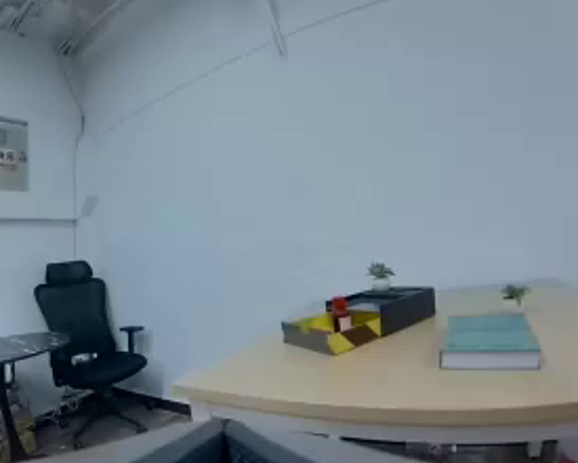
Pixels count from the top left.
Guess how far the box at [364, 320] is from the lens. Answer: 0.80 m, roughly.
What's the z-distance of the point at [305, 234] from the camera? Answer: Its depth is about 1.58 m.
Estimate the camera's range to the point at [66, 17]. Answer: I'd estimate 1.94 m.
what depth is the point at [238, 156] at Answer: Roughly 1.73 m.
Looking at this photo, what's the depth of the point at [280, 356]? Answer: The camera is 0.71 m from the point at [280, 356].
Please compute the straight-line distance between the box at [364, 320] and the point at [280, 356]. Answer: Straight line: 0.24 m.
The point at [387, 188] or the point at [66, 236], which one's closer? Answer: Going with the point at [387, 188].
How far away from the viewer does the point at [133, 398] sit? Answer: 2.00 m from the camera.
